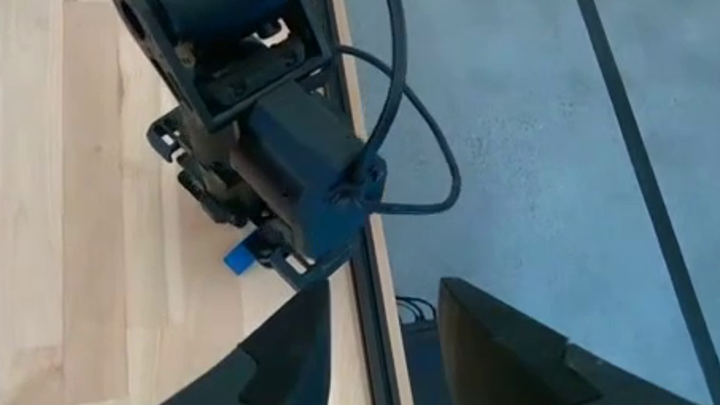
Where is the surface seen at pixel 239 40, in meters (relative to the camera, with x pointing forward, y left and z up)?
(0.247, 0.059, 0.078)

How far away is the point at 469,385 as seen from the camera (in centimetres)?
8.7

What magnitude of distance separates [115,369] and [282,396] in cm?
39.2

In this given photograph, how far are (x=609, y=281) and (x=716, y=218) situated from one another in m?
0.528

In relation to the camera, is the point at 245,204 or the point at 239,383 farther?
the point at 245,204

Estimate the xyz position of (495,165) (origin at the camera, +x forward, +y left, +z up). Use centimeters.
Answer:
(162.3, -41.8, 11.3)

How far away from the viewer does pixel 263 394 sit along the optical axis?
0.195ft

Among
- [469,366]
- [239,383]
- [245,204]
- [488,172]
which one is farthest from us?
[488,172]

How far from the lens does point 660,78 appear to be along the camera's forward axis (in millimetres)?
1950

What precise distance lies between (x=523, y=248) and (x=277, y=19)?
4.654 ft

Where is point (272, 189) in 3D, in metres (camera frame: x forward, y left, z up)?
(0.251, 0.043, 0.006)

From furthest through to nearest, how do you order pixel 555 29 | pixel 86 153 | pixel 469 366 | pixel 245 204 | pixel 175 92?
pixel 555 29, pixel 86 153, pixel 245 204, pixel 175 92, pixel 469 366

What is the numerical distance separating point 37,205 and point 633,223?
5.647 feet

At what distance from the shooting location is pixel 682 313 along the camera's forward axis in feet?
5.325

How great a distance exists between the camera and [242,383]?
0.062 m

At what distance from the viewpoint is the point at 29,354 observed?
14.78 inches

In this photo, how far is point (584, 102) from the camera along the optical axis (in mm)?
1809

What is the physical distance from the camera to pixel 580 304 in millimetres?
1537

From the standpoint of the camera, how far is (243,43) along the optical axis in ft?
0.832

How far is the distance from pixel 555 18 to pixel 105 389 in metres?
1.957

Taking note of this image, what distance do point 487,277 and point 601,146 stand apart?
2.174 feet

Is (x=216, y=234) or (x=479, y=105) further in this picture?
(x=479, y=105)

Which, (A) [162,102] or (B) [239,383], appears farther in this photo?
(A) [162,102]
